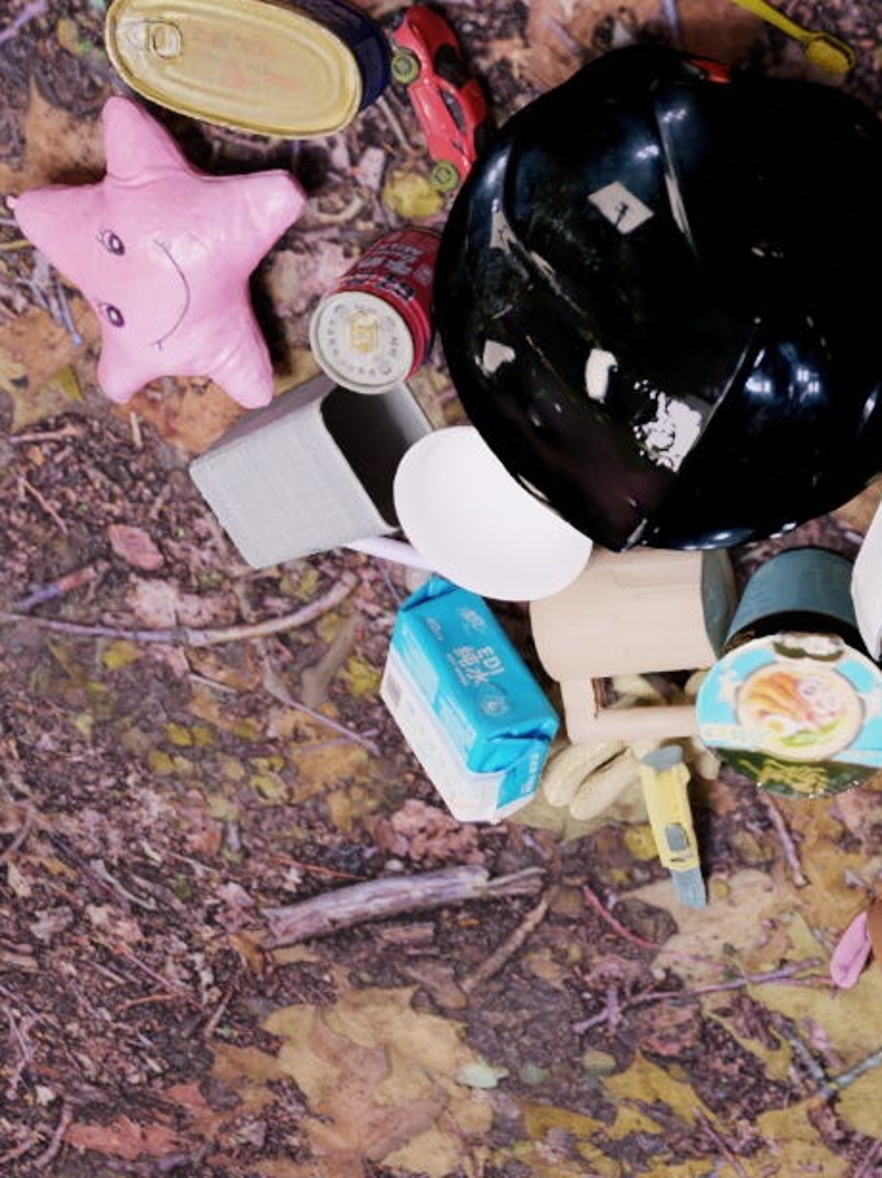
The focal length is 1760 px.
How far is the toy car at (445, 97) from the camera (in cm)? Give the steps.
Edges: (405, 9), (470, 173)
True size ≈ 9.4 cm
Size in the image = sqrt((470 - 405)^2 + (173 - 9)^2) = 176 px
Distance = focal length * true size / size in the image = 1760 * 9.4 / 176 = 94.0 cm
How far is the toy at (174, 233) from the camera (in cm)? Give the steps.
Edges: (121, 95), (121, 404)
True size ≈ 17.9 cm
Size in the image = 404 - 95 = 309 px
Distance = focal length * true size / size in the image = 1760 * 17.9 / 309 = 102.0 cm
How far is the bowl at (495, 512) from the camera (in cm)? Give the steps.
Edges: (410, 446), (560, 591)
True size ≈ 12.0 cm
Size in the image = sqrt((560 - 410)^2 + (591 - 446)^2) = 209 px
Distance = focal length * true size / size in the image = 1760 * 12.0 / 209 = 101.1 cm
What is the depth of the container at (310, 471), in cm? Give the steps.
Edges: (221, 526), (425, 414)
True size ≈ 13.9 cm
Size in the image = sqrt((425 - 221)^2 + (526 - 414)^2) = 233 px
Distance = focal length * true size / size in the image = 1760 * 13.9 / 233 = 105.0 cm
